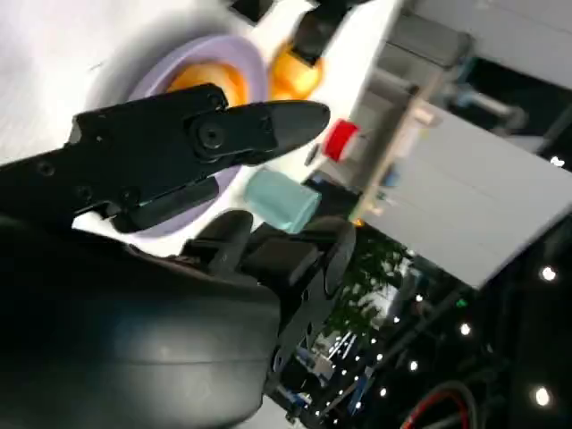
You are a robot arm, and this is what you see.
(1) How much distance separates the camera from the spot at pixel (412, 228)?
Solution: about 2.42 m
(2) Is the spot at pixel (429, 15) less than 1 m from the camera?
Solution: nope
(3) Estimate the camera's range to the spot at pixel (478, 379).
Solution: about 3.40 m
